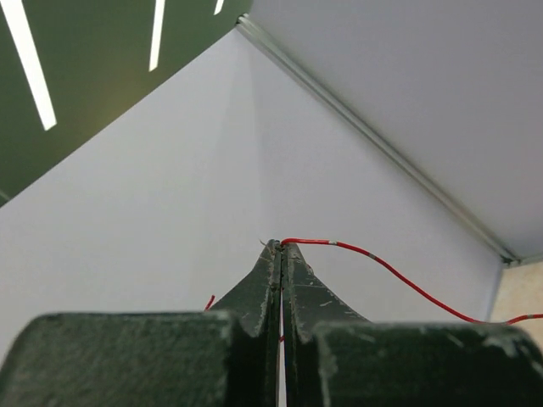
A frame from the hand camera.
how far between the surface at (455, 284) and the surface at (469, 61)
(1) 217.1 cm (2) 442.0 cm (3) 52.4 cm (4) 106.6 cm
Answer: 3
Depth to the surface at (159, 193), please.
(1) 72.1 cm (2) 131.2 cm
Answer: 1
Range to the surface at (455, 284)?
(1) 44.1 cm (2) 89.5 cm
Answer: 2
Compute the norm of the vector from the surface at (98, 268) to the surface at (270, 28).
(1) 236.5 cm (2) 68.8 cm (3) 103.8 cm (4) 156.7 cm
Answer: 2
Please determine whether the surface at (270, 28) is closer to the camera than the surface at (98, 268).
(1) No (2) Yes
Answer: 1
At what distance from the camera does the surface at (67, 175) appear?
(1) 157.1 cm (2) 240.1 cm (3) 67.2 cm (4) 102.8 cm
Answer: 3
